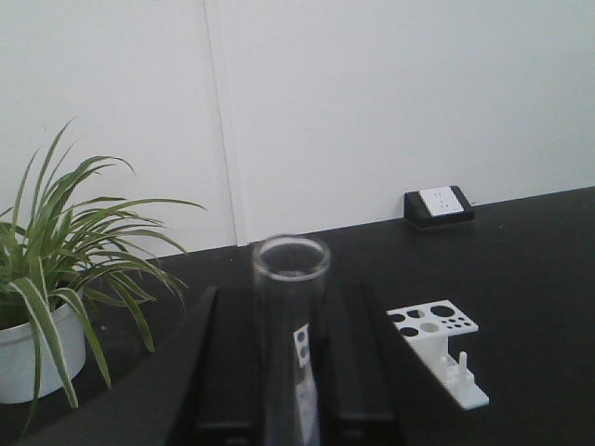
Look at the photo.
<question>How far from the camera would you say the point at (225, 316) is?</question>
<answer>The point at (225, 316) sits about 10.3 centimeters away.</answer>
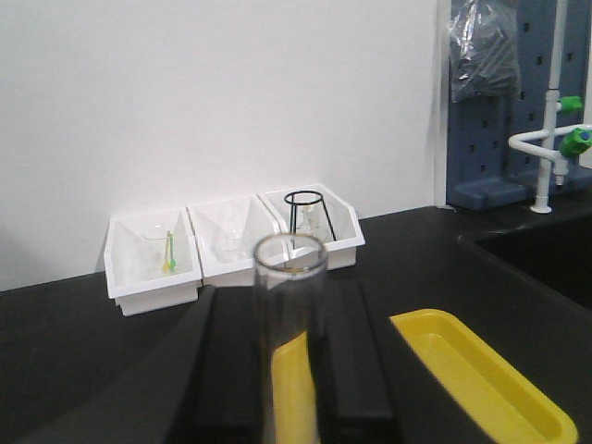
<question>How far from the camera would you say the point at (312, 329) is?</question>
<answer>The point at (312, 329) sits about 9.4 centimeters away.</answer>
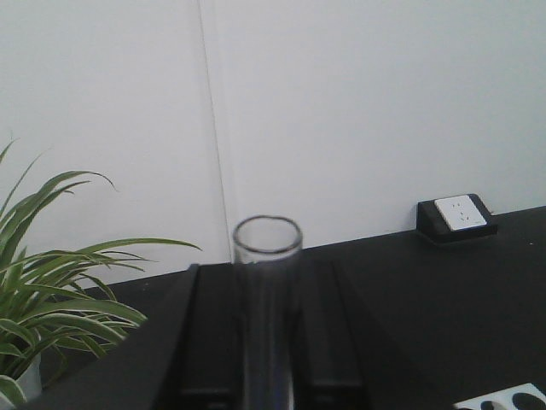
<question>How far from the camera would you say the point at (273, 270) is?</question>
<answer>The point at (273, 270) sits about 9.3 centimeters away.</answer>
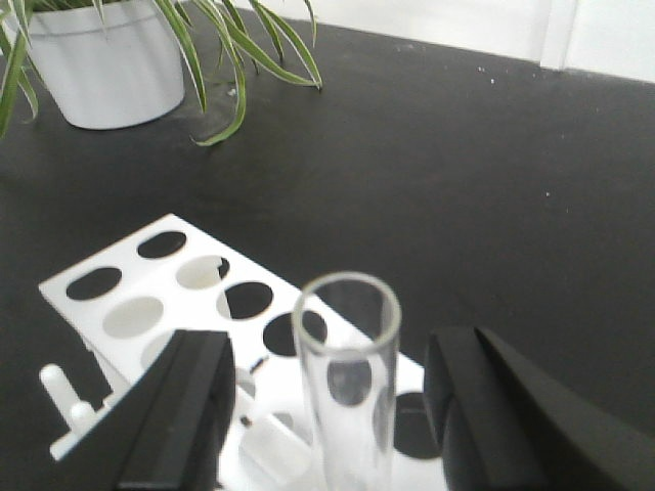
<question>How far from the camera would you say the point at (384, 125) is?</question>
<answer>The point at (384, 125) sits about 55.5 centimeters away.</answer>
